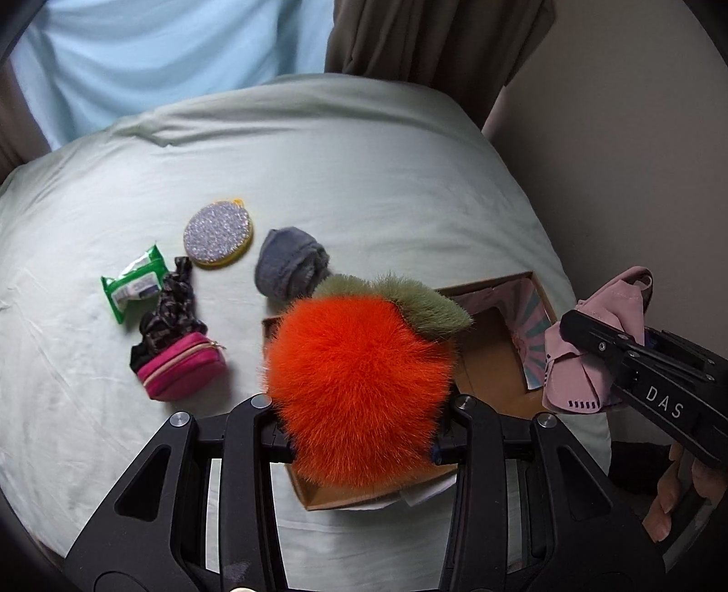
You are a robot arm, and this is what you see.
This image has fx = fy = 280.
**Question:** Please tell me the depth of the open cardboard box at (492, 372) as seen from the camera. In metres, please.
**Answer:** 0.333

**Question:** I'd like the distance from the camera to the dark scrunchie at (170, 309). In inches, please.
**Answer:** 11.2

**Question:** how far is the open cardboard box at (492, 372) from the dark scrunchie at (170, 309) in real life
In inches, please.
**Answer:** 16.5

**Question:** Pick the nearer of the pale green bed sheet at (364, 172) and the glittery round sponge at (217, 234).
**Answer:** glittery round sponge

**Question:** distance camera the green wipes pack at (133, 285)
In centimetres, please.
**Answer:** 28.8

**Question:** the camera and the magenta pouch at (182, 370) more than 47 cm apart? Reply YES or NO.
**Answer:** NO

